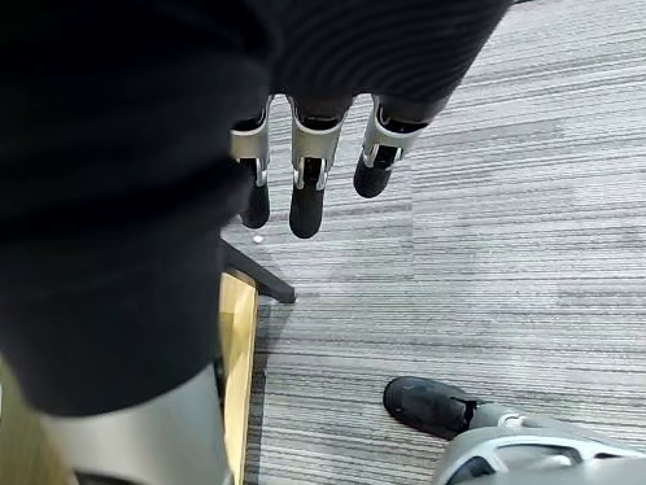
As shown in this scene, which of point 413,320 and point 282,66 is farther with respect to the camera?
point 413,320

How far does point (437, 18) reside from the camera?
0.063m

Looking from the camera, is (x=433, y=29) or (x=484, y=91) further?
(x=484, y=91)

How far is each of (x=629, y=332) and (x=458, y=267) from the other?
0.663 feet

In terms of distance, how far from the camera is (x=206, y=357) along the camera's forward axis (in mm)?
60

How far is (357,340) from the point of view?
573 mm

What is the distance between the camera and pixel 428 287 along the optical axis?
572 mm

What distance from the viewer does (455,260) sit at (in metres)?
0.574

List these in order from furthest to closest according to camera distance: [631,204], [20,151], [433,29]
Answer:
[631,204] > [433,29] > [20,151]

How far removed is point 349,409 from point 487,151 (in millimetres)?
424

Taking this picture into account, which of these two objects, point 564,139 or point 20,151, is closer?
point 20,151

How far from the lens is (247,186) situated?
61 millimetres

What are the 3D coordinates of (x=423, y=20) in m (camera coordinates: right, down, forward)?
(0.015, -0.035, 0.063)

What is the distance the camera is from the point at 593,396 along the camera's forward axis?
0.496m

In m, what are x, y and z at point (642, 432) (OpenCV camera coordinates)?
(0.360, 0.215, 0.476)

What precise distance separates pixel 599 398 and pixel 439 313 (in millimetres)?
198

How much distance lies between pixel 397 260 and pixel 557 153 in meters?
0.261

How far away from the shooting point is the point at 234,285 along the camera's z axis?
20.89 inches

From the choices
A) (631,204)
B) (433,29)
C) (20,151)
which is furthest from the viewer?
(631,204)

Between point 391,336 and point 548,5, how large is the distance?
56.8cm

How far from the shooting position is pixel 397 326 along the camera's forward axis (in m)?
0.567

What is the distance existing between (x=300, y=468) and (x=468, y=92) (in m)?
0.617

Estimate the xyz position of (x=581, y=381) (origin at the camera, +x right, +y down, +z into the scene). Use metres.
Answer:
(0.308, 0.167, 0.503)
